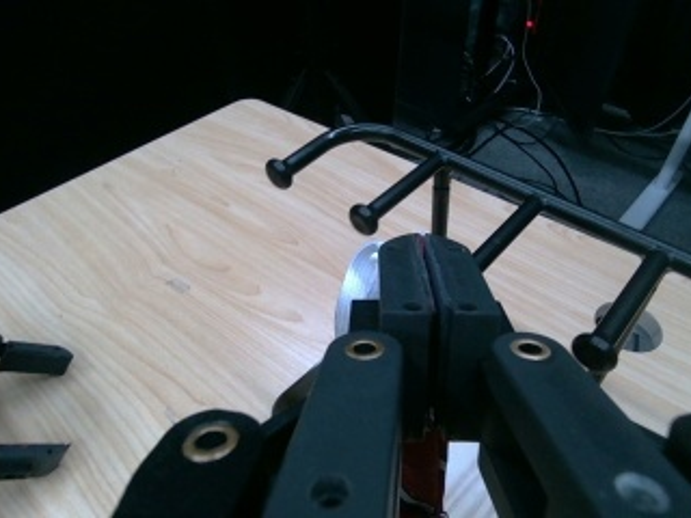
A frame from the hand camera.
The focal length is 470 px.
Query: Find the distance between the spot at pixel 39,156 and the camera.
Result: 1.022 m
Query: Depth of the spot at pixel 508,83 minus depth of the spot at pixel 87,391?
Result: 1.449 m
Query: distance from camera to the spot at pixel 106,452?
Result: 0.313 m
